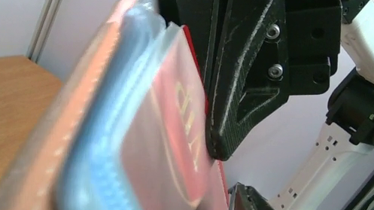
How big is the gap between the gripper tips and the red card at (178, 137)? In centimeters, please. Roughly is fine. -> 3 cm
